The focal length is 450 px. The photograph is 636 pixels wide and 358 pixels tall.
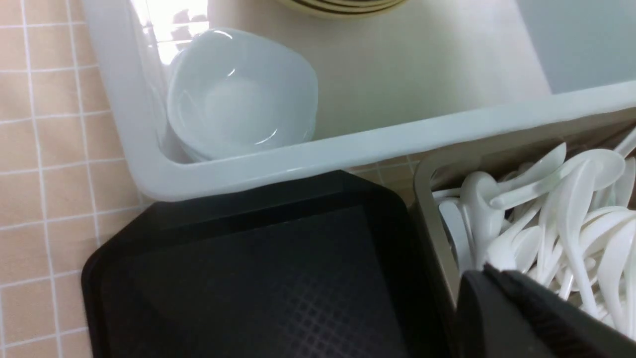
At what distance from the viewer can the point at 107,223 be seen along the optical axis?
39.6 cm

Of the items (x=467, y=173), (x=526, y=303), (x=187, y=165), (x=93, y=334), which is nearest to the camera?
(x=526, y=303)

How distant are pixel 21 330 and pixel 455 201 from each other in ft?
1.258

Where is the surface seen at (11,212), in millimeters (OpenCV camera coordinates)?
(-267, 21, 382)

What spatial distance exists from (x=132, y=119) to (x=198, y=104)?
0.375 feet

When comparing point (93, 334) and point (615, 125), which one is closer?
point (93, 334)

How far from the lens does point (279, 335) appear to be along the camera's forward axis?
40.5cm

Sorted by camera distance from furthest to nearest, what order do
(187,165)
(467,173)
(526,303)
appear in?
(467,173) > (187,165) > (526,303)

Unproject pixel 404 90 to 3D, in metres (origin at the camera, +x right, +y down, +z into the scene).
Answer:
(0.086, -0.108, 0.503)

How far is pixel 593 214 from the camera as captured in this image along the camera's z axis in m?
0.413

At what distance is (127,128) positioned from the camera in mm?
282

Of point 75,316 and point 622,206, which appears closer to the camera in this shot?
point 75,316

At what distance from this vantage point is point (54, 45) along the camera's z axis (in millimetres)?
425

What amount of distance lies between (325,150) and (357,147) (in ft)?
0.079

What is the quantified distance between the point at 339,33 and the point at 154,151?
29.2cm

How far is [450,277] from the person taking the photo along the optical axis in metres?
0.367

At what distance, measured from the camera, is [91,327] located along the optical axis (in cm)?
37.1

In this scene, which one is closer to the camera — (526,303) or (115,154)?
(526,303)

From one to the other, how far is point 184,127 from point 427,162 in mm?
208

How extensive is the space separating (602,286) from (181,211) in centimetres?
37.3

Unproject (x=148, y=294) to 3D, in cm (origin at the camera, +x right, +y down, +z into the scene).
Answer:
(-15.3, 9.2, 38.8)

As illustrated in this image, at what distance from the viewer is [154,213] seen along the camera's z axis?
14.94 inches

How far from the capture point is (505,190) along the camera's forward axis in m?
0.417
